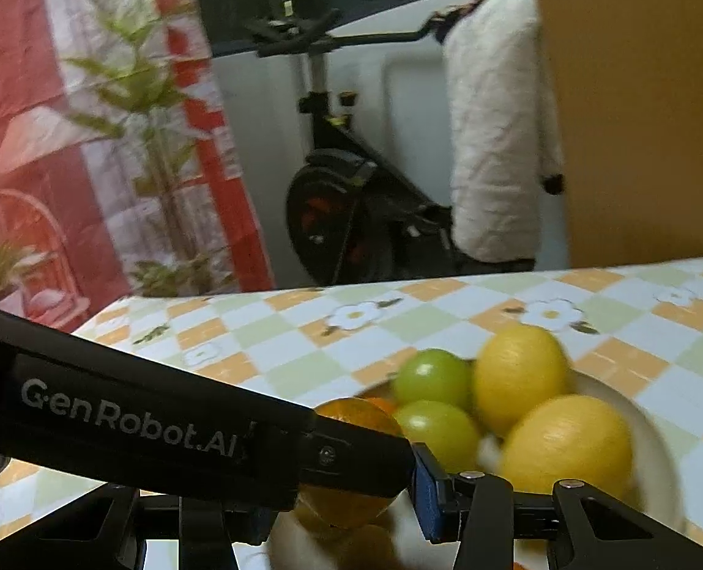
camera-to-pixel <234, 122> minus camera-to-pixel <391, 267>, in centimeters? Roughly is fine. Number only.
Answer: 21
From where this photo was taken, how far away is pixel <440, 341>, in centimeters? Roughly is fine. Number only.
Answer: 35
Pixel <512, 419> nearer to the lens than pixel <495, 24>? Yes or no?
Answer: yes
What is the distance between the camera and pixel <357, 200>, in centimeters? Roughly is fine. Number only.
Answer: 123
